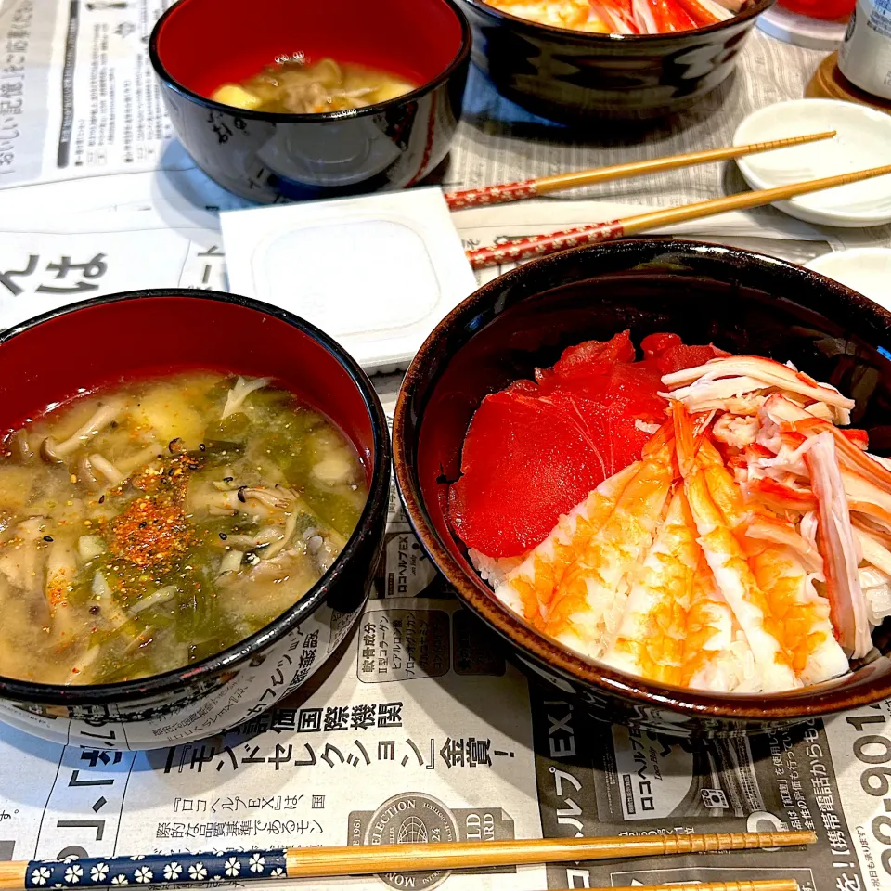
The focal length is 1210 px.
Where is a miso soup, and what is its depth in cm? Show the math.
Location: (313, 88)
Opposite edges: (213, 94), (415, 84)
Apparent size = √((415 - 213)² + (94 - 84)²) = 202 px
Real size ≈ 9.0 cm
Depth = focal length × real size / apparent size = 1210 × 9.0 / 202 = 53.9 cm
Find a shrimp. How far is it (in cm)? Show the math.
Location: (730, 558)
Opposite edges: (675, 402), (783, 689)
Apparent size = √((783 - 675)² + (689 - 402)²) = 307 px
Real size ≈ 8.9 cm
Depth = focal length × real size / apparent size = 1210 × 8.9 / 307 = 35.1 cm
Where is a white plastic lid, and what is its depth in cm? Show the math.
Location: (354, 267)
Opposite edges: (224, 243), (474, 288)
Apparent size = √((474 - 224)² + (288 - 243)²) = 254 px
Real size ≈ 9.7 cm
Depth = focal length × real size / apparent size = 1210 × 9.7 / 254 = 46.2 cm
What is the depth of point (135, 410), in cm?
40.1
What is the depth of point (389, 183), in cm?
49.4
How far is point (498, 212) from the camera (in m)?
0.514
